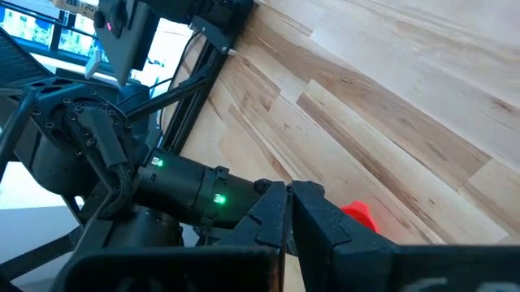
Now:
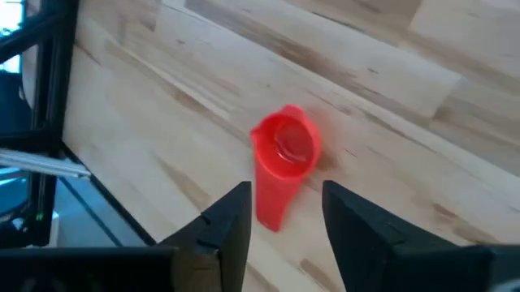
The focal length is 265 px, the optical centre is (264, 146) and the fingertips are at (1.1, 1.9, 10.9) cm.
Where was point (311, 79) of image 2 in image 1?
[381, 190]
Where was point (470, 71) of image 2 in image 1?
[515, 233]
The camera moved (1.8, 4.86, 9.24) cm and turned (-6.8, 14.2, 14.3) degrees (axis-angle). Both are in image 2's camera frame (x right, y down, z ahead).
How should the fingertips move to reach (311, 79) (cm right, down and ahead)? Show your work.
Same point in image 1: (381, 190)
Lens distortion: small
Without the rotation = (381, 190) rotated by (6.8, -14.2, -14.3) degrees = (312, 136)
Disparity in y = 136 - 79 = 57 px
Pixels from centre = 136 - 146 = -10 px
Depth = (focal length · move down - pixels from centre · move ahead) / disparity = (265 · 4.86 - (-10) · 9.24) / 57 = (1287.9 - (-92.4)) / 57 = 1380.3 / 57 = 24.2 cm
Right of the camera = (x - centre x) · depth / focal length = (311 - 264) · 24.2 / 265 = 4.3 cm
Down from the camera = (y - centre y) · depth / focal length = (79 - 146) · 24.2 / 265 = -6.1 cm
From the fingertips = (right, down, depth) - fingertips = (4.3, -6.1, 24.2) - (1.1, 1.9, 10.9) = (3.2, -8.0, 13.3) cm
Between the fingers? no
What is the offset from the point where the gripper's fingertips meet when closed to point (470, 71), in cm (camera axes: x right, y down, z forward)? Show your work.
Same point in image 1: (515, 233)
Lens distortion: small
Without the rotation = (515, 233) rotated by (6.8, -14.2, -14.3) degrees = (417, 143)
Disparity in y = 143 - 71 = 72 px
Pixels from centre = 143 - 146 = -3 px
Depth = (focal length · move down - pixels from centre · move ahead) / disparity = (265 · 4.86 - (-3) · 9.24) / 72 = (1287.9 - (-27.72)) / 72 = 1315.62 / 72 = 18.3 cm
Right of the camera ≈ 14.4 cm
Down from the camera ≈ -5.3 cm
From the fingertips = (right, down, depth) - fingertips = (14.4, -5.3, 18.3) - (1.1, 1.9, 10.9) = (13.3, -7.2, 7.4) cm
Between the fingers? no
